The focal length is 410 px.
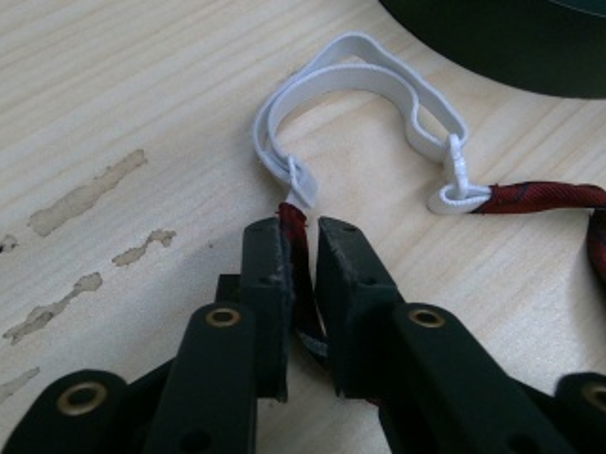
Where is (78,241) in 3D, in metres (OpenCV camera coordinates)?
(-0.063, 0.004, 0.110)

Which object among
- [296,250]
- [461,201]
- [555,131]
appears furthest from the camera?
[555,131]

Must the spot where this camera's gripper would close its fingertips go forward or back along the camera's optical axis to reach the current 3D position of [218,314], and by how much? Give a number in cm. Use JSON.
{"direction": "back", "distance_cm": 4.4}

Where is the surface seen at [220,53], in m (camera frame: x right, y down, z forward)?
(-0.027, -0.057, 0.134)

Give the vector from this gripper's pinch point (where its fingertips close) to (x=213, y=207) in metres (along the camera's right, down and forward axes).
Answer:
(-0.025, -0.013, 0.003)

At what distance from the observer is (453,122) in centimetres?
12.1

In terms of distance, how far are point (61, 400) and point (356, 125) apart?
0.11 m

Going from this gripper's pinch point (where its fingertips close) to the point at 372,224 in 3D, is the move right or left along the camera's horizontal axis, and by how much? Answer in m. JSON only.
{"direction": "right", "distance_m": 0.021}

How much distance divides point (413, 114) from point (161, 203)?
0.253 feet

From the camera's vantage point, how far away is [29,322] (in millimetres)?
102

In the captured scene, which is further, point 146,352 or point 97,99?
point 97,99

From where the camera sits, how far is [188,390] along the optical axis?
0.05 metres

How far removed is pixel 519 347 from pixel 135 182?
11.6 centimetres

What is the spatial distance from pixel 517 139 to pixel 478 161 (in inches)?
0.63

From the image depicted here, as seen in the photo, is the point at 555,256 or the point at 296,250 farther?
the point at 555,256

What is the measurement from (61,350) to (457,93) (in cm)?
14.0

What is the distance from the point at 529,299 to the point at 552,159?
0.05 metres

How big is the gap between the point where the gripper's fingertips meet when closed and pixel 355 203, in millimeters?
23

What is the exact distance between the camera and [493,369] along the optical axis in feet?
0.20

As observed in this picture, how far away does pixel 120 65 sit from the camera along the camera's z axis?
0.423 feet

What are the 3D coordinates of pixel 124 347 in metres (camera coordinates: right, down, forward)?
(-0.047, 0.031, 0.103)

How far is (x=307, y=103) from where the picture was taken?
13.1 cm

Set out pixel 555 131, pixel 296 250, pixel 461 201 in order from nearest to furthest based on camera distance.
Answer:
pixel 296 250 → pixel 461 201 → pixel 555 131

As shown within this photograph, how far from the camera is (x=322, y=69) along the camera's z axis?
12.5 centimetres

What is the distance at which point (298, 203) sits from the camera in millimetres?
107

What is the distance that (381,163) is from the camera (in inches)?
4.99
